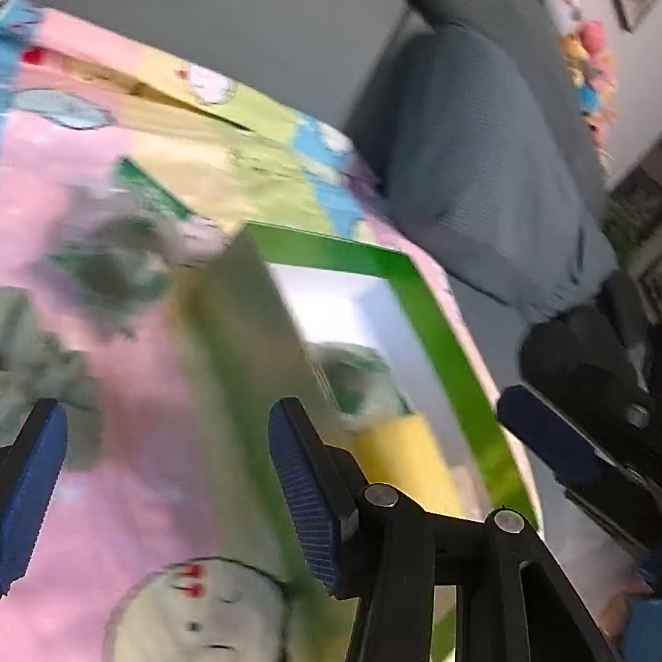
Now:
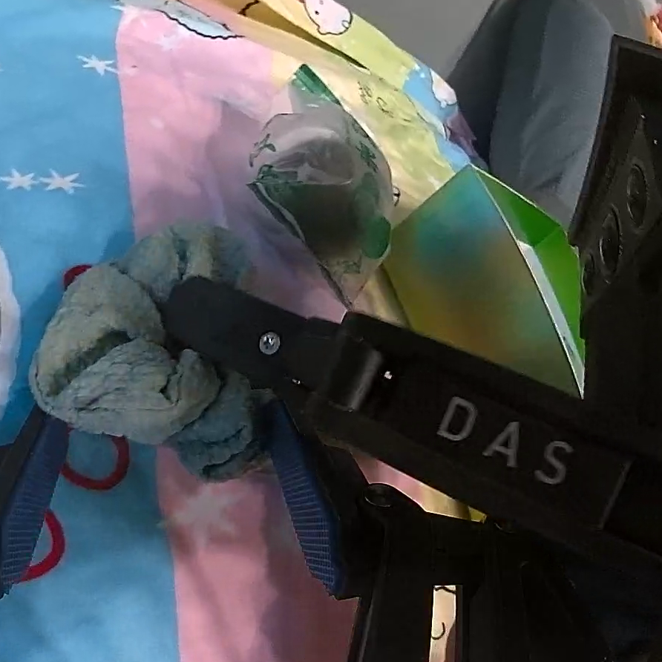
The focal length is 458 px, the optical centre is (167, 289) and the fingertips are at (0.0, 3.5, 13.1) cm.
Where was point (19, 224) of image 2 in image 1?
out of view
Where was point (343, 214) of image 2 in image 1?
[113, 275]
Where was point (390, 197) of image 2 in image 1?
[179, 255]
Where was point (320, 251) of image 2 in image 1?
[107, 302]
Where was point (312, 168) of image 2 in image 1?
[103, 241]
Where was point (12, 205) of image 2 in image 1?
out of view
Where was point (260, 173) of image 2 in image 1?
[66, 247]
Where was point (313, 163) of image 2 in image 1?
[104, 237]
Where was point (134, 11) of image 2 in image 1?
[17, 115]
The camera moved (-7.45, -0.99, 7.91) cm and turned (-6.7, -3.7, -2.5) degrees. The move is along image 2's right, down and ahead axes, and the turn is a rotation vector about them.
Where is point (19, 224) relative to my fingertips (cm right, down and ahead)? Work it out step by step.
Same point in image 1: out of view, so can't triangulate
Depth ≈ 14.6 cm
Right of the camera ≈ -4.9 cm
Down from the camera ≈ -2.1 cm
From the fingertips = (right, down, depth) − fingertips = (-4.9, -2.1, 14.6) − (0.0, 3.5, 13.1) = (-4.9, -5.6, 1.5) cm
Would the fingertips close on that exact spot? no
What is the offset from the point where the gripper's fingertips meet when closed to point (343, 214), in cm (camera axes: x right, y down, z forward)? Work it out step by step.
Same point in image 1: (113, 275)
Lens distortion: small
Without the rotation = (113, 275) rotated by (6.7, 3.7, 2.5) degrees = (144, 219)
Parallax in x = 144 − 343 = -199 px
Pixels from centre = 144 − 167 = -23 px
Depth = (focal length × move right − pixels from centre × move ahead) / parallax = (458 × (-7.45) − (-23) × 7.91) / (-199) = (-3412.1 − (-181.93)) / (-199) = -3230.17 / (-199) = 16.2 cm
Right of the camera ≈ 6.6 cm
Down from the camera ≈ -2.8 cm
From the fingertips = (right, down, depth) − fingertips = (6.6, -2.8, 16.2) − (0.0, 3.5, 13.1) = (6.6, -6.3, 3.1) cm
Would the fingertips close on that exact spot? no
